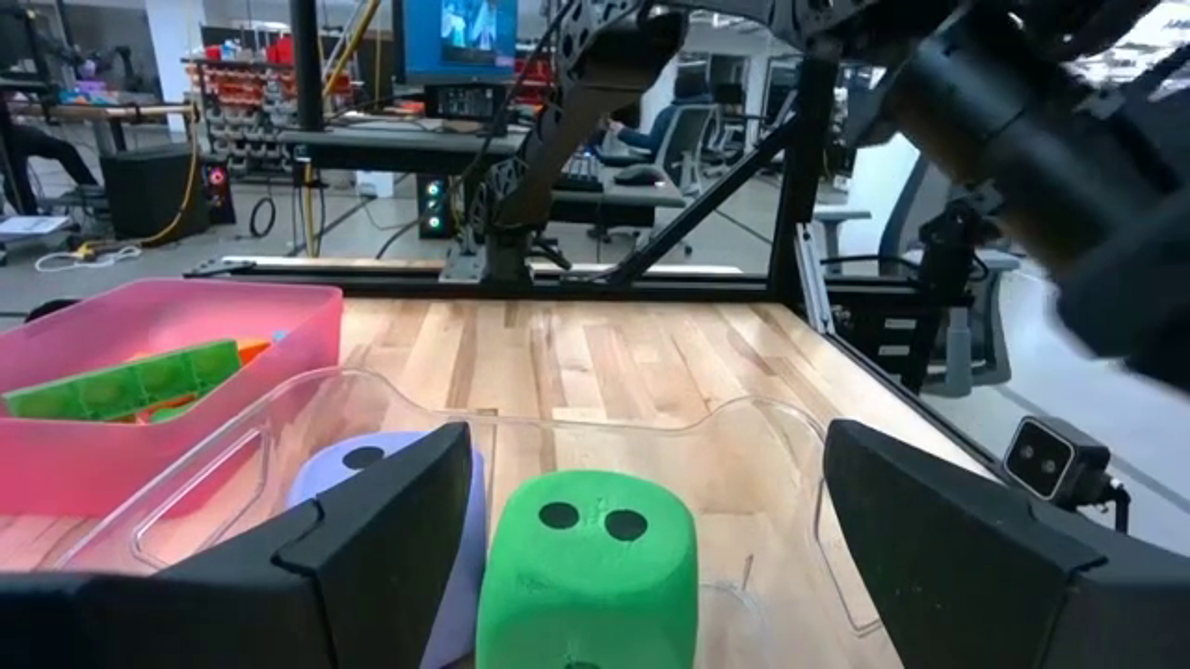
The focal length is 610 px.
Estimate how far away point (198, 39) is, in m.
4.32
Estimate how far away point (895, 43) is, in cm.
26.4
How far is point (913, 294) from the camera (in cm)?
83.8
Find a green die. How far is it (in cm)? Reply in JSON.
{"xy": [588, 601], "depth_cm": 20.4}
